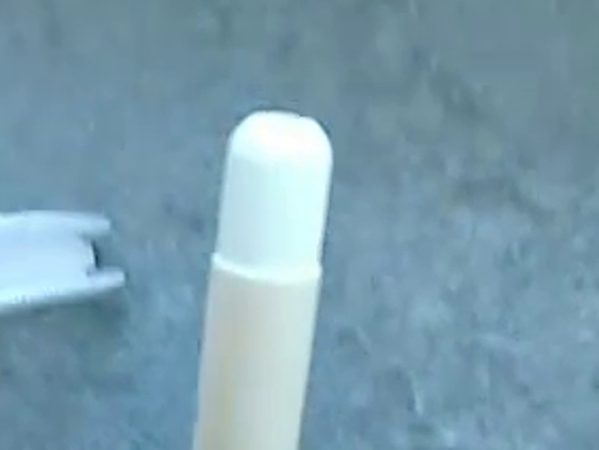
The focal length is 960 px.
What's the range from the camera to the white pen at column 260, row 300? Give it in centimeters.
around 10.7 centimeters

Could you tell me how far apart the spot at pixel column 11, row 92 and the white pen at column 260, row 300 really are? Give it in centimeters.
around 23.3 centimeters

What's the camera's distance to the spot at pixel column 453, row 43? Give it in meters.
around 0.273 meters

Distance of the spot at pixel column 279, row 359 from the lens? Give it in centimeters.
around 11.0 centimeters

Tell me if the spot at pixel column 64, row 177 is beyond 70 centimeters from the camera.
nope

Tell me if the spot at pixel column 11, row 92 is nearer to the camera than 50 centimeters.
yep

